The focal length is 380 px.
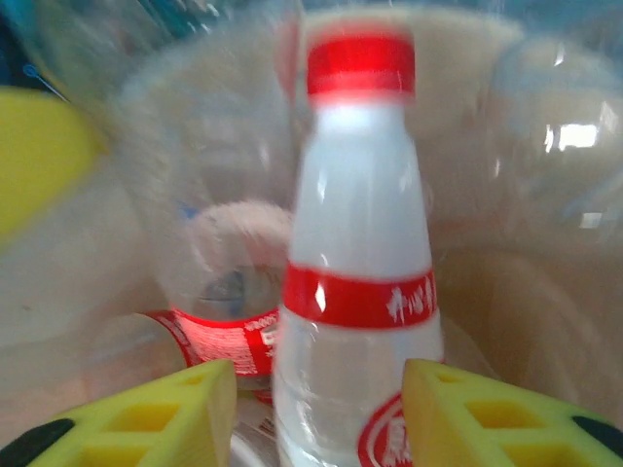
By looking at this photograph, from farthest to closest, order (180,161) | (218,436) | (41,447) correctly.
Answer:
(180,161)
(218,436)
(41,447)

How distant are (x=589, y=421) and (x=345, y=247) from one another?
2.56 inches

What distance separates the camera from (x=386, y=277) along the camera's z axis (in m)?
0.107

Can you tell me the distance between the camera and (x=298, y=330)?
0.115 m

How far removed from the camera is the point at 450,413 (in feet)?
0.210

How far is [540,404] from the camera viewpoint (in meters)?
0.067

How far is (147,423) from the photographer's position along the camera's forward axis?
0.235ft

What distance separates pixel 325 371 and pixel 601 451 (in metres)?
0.068

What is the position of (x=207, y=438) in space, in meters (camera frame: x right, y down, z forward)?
(-0.020, 0.038, 0.071)

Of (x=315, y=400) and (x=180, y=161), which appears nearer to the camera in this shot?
(x=315, y=400)

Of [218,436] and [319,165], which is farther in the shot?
[319,165]

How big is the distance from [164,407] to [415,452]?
0.054 metres

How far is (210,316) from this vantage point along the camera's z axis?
15.3 centimetres

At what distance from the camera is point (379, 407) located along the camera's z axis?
10.7 cm

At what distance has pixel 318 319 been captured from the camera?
0.112 meters

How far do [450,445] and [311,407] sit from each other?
0.056m

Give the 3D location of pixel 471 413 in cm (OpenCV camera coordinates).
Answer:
(2.8, 3.1, 6.6)

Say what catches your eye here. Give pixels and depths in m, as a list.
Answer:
- capped bottle [360, 244]: 0.107 m
